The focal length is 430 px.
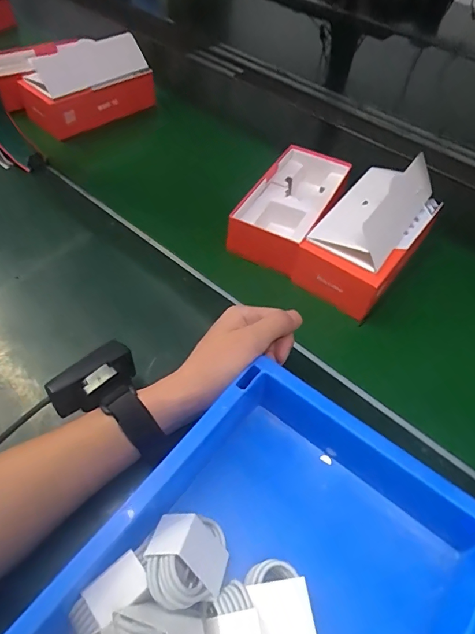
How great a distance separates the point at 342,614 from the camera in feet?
0.966

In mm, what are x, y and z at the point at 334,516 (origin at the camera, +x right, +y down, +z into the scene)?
(75, 154, 329)

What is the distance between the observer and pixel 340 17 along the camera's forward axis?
1124mm

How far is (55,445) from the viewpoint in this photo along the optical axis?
0.999ft

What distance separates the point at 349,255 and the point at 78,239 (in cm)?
30.1

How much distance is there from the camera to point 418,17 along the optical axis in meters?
1.149

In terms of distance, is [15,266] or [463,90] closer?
[15,266]

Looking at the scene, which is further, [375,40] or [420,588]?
[375,40]

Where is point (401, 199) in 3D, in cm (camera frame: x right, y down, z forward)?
(17.3, -12.3, 44.9)

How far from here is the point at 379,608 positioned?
0.955 feet

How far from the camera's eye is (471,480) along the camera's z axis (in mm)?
354

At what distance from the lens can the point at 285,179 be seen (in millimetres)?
548

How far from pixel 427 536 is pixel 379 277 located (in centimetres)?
22.8

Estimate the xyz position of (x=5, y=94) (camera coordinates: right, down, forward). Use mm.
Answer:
(-342, -328, 628)

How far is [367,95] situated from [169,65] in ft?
1.965

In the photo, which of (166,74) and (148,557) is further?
(166,74)

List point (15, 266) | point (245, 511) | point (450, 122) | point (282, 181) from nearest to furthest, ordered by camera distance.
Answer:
point (245, 511), point (15, 266), point (282, 181), point (450, 122)

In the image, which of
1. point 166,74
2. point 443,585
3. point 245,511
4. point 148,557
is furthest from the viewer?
point 166,74

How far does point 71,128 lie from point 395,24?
3.124 ft

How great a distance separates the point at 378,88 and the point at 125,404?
4.211ft

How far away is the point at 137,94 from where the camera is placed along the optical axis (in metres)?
0.673

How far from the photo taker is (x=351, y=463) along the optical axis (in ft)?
1.120

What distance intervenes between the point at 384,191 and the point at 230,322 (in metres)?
0.227
